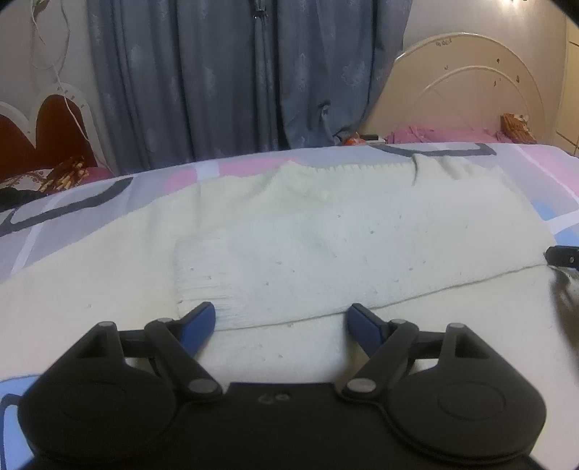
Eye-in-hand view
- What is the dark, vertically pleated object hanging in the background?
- It is a curtain.
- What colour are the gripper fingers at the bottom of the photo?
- The gripper fingers are black.
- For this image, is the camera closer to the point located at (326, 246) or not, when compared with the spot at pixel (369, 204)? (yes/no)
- yes
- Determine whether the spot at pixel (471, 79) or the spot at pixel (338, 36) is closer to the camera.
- The nearer one is the spot at pixel (338, 36).
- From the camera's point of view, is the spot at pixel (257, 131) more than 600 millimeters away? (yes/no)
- yes
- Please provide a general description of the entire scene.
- A loosely folded, pale piece of fabric lies on a light surface covered with striped cloth. Curved panels and a hanging curtain stand in the background, and two black gripper fingers extend into view from the bottom.
